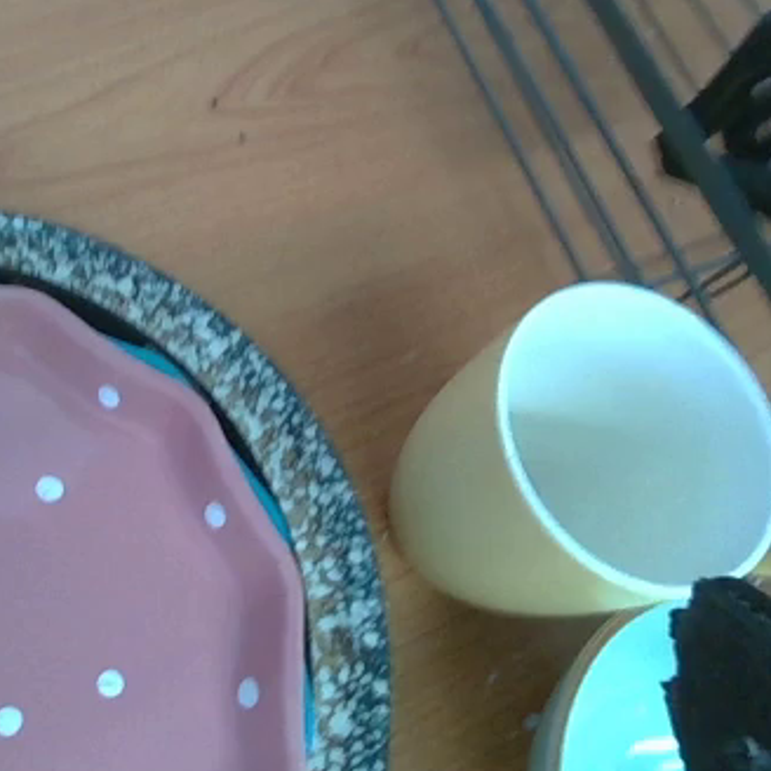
Input: If one sentence says the yellow handled mug at (595, 468) is not left of centre and another says the yellow handled mug at (595, 468) is not right of centre, which sentence is wrong, the second or the first?
Output: The second.
Input: Relative to the yellow handled mug at (595, 468), is steering to the left a move away from or toward it?
Output: Away from.
